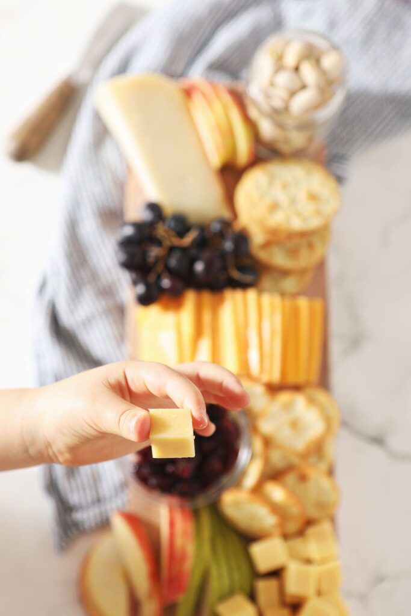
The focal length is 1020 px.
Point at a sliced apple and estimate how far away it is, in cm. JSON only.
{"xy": [176, 550], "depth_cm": 69.4}
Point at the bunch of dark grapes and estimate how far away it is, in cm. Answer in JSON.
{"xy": [183, 255], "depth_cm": 69.9}
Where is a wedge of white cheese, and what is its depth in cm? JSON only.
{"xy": [162, 145], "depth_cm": 73.9}
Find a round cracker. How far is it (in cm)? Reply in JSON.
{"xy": [287, 197], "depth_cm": 72.6}
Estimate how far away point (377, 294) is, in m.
0.83
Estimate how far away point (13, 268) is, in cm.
82.8
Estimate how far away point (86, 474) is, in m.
0.78
